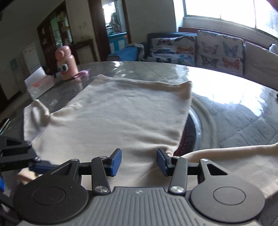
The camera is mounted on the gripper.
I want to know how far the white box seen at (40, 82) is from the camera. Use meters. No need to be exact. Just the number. 0.41
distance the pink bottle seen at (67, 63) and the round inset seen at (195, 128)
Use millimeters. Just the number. 523
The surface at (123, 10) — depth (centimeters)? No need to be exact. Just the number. 153
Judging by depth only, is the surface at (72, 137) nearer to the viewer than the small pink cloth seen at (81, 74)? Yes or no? yes
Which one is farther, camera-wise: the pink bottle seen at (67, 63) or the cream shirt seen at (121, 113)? pink bottle
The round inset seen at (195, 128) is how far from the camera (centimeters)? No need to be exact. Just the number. 20
